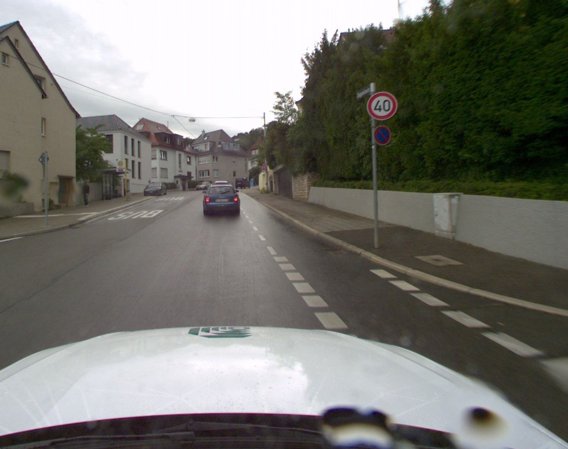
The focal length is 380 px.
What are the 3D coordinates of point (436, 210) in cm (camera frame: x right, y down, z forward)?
(345, -37, 972)

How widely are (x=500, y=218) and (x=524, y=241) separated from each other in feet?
2.01

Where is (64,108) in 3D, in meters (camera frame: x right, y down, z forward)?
(-15.92, -8.22, 24.36)

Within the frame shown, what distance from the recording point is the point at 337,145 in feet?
58.1

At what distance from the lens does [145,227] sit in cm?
1280

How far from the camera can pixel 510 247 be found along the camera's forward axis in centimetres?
774

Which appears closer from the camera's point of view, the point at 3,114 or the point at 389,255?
the point at 389,255

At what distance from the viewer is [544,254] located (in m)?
7.21

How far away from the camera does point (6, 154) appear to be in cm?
1807

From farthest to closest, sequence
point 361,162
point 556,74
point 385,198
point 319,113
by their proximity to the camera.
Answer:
1. point 319,113
2. point 361,162
3. point 385,198
4. point 556,74

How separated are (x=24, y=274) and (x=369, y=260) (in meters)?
6.54

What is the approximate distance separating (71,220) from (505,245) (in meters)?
15.0

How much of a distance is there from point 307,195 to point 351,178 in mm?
5157

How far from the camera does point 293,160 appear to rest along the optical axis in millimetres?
25374

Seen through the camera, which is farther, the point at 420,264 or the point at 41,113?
the point at 41,113

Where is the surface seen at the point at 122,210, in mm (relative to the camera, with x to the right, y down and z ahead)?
(-9693, -789, 21312)

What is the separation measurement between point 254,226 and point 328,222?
246cm

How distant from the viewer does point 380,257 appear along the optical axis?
775 centimetres

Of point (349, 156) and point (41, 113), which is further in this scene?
point (41, 113)

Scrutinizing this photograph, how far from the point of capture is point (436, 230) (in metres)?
9.77

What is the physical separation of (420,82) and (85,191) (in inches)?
890

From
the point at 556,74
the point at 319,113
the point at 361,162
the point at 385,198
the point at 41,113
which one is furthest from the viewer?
the point at 41,113

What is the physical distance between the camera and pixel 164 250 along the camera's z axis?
840cm
